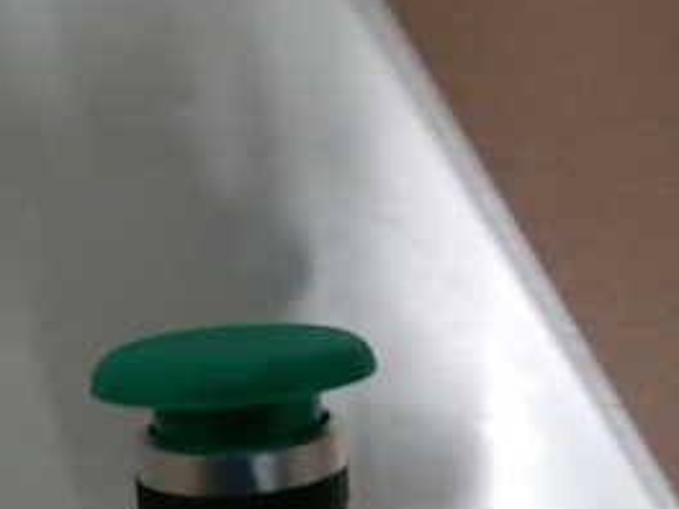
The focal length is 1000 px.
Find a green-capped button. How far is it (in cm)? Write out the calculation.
Position in the image: (222, 386)
Opposite edges: (96, 393), (348, 383)
Size in the image = sqrt((348 - 96)^2 + (393 - 383)^2) = 252 px
Real size ≈ 3.4 cm
Distance = focal length * real size / size in the image = 1000 * 3.4 / 252 = 13.5 cm
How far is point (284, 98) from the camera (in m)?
0.17
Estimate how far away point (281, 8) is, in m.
0.17
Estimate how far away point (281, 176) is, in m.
0.17
